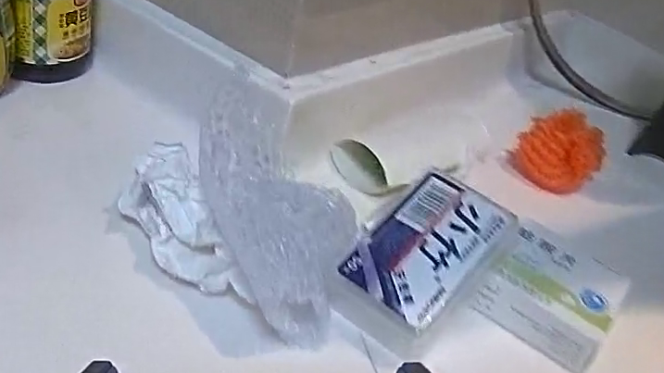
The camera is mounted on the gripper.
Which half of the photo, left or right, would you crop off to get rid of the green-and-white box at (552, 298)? right
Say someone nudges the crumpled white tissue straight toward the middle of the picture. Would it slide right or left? right
